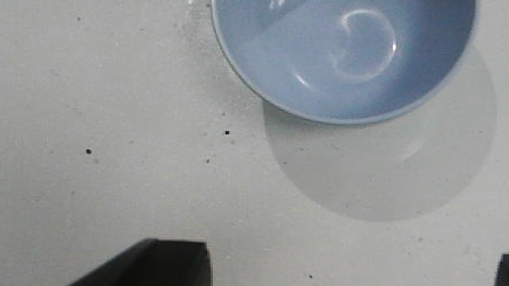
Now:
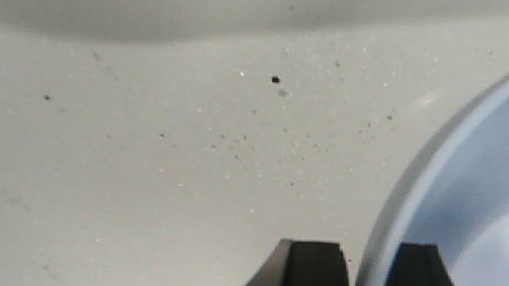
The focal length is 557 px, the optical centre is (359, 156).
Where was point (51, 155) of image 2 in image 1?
[81, 49]
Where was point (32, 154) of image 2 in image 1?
[71, 50]
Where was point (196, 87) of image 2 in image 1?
[158, 5]
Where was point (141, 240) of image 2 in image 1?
[132, 87]
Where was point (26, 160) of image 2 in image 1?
[67, 53]
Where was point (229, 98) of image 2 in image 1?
[176, 8]
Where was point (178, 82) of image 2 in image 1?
[149, 4]
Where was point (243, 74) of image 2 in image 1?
out of view
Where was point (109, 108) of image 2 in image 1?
[113, 22]
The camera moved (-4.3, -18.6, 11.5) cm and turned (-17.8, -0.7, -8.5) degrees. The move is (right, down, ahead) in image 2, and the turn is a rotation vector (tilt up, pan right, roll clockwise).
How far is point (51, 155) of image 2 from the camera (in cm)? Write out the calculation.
Same point in image 1: (81, 49)
Lens distortion: small
With the camera's turn undone = (81, 49) rotated by (17.8, 0.7, 8.5) degrees = (89, -194)
Disparity in y = -194 − 155 = -349 px
Pixels from centre = -194 − 156 = -350 px
Depth = (focal length × move down − pixels from centre × move ahead) / disparity = (557 × (-18.6) − (-350) × 11.5) / (-349) = (-10360.2 − (-4025)) / (-349) = -6335.2 / (-349) = 18.2 cm
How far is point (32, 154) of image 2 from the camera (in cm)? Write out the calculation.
Same point in image 1: (71, 50)
Lens distortion: small
With the camera's turn undone = (71, 50) rotated by (17.8, 0.7, 8.5) degrees = (77, -194)
Disparity in y = -194 − 154 = -348 px
Pixels from centre = -194 − 156 = -350 px
Depth = (focal length × move down − pixels from centre × move ahead) / disparity = (557 × (-18.6) − (-350) × 11.5) / (-348) = (-10360.2 − (-4025)) / (-348) = -6335.2 / (-348) = 18.2 cm
